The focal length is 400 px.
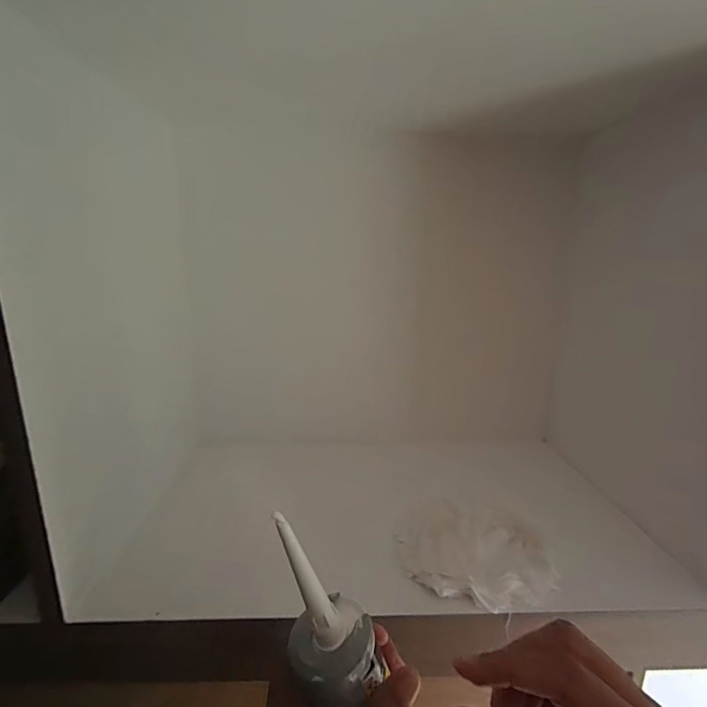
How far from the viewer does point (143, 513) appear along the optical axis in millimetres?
558

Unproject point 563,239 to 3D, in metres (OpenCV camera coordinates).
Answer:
(0.347, -0.188, 0.660)

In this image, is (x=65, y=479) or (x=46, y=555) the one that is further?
(x=65, y=479)

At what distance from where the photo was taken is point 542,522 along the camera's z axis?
0.61 meters

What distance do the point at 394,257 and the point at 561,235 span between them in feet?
0.93

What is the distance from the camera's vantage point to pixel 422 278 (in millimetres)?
756

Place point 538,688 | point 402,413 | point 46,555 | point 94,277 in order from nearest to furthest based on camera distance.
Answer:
1. point 538,688
2. point 46,555
3. point 94,277
4. point 402,413

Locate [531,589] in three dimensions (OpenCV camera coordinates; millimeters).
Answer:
(185, 246, 416)

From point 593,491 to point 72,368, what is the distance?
27.80 inches

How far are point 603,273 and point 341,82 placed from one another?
0.50m

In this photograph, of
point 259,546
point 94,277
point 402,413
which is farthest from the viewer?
point 402,413

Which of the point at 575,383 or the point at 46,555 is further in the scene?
the point at 575,383

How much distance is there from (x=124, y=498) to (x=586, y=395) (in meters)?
0.69

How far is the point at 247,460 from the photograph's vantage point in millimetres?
676

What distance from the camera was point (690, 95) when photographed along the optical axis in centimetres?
50.1

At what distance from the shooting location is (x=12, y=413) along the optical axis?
0.32 metres

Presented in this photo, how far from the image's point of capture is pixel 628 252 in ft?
1.90

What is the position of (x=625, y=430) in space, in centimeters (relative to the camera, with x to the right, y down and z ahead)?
(38.3, 10.9, 56.2)

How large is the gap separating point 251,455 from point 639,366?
606mm

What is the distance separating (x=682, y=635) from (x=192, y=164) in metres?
0.81

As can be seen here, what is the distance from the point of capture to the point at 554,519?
60.3cm

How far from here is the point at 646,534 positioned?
0.50 m

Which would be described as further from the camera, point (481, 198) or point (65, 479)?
point (481, 198)
